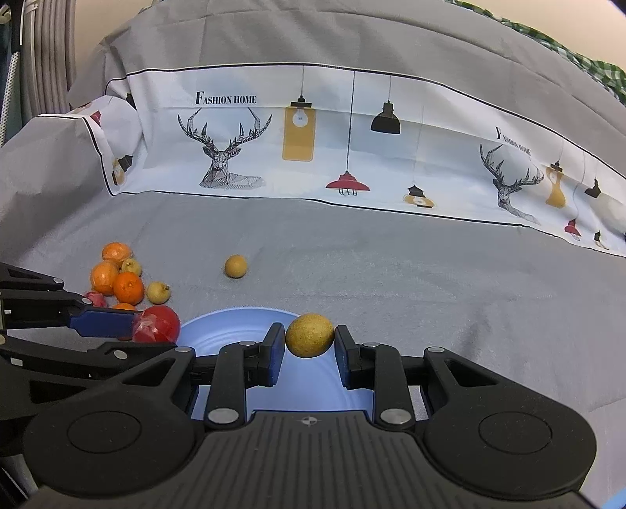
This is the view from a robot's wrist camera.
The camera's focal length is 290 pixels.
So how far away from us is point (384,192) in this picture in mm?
About 532 millimetres.
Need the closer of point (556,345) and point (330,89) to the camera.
Point (556,345).
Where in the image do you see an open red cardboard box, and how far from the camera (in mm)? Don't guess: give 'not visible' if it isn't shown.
not visible
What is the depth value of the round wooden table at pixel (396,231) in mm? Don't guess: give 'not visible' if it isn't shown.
not visible
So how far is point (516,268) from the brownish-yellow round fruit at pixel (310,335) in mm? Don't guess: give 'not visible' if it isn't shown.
About 427 millimetres.
